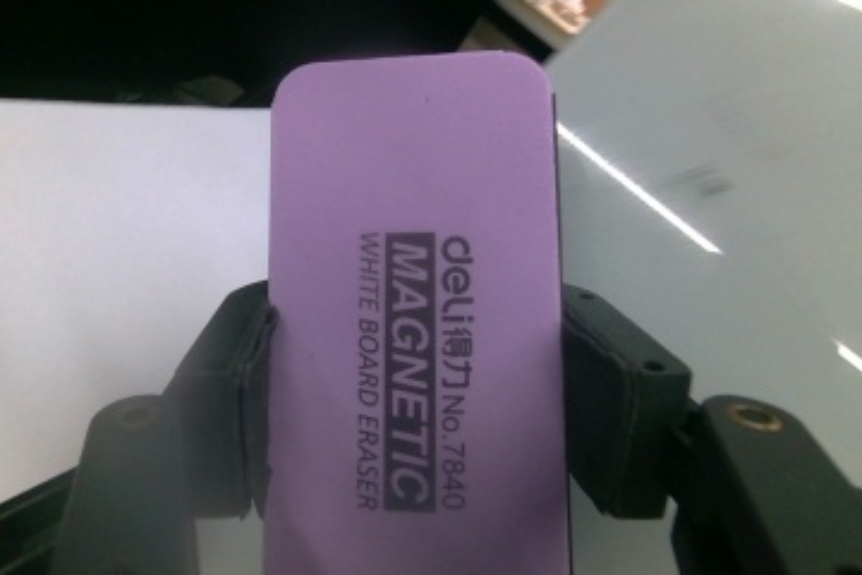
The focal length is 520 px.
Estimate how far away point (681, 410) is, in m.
0.069
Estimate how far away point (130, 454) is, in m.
0.060
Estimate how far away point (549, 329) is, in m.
0.083
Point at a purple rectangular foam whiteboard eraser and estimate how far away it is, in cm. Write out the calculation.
Position in the image: (420, 463)
Edges: (281, 313), (559, 313)
Size in the image = 559 - 281 = 278 px
Actual size: about 4.6 cm
Depth = focal length * actual size / size in the image = 520 * 4.6 / 278 = 8.6 cm
